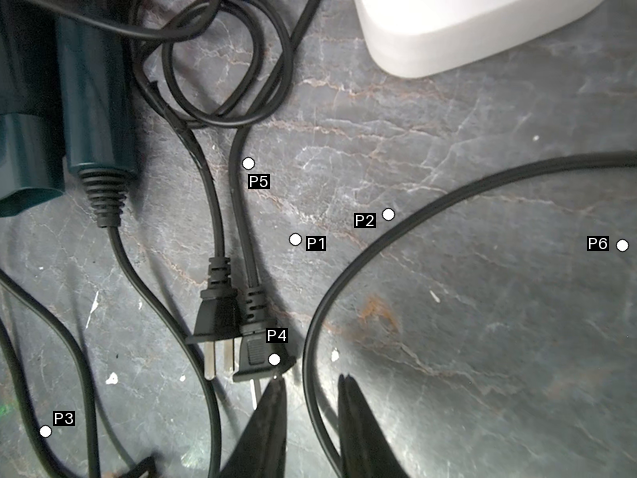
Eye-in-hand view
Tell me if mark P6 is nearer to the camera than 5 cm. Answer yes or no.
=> no
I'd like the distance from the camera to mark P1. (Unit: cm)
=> 13.7 cm
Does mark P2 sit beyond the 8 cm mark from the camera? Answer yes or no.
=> yes
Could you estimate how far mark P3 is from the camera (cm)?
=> 18.4 cm
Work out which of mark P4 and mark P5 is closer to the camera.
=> mark P4
